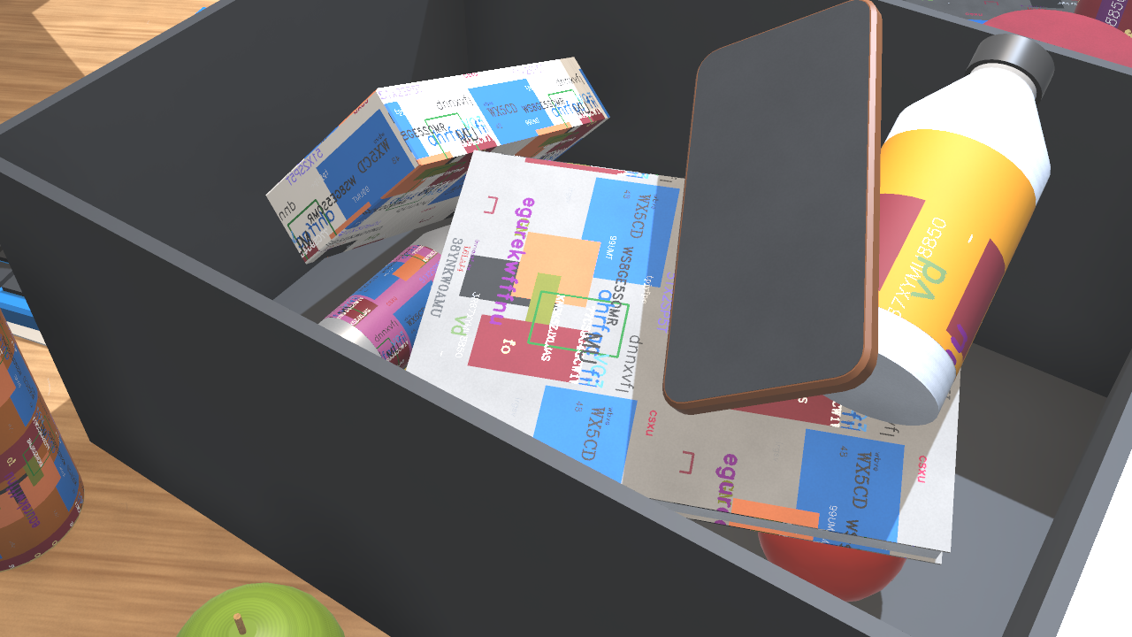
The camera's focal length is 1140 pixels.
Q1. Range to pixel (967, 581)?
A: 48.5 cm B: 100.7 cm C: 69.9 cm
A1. A

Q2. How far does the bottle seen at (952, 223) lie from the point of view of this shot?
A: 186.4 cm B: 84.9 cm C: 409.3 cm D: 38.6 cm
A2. D

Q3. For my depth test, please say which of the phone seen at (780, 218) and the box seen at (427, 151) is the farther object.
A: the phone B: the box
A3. B

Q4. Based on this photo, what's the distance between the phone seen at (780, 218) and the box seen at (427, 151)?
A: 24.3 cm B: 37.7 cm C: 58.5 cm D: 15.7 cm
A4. D

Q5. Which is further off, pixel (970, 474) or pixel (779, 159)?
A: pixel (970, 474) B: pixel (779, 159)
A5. A

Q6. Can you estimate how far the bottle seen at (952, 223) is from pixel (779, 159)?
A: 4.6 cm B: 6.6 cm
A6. B

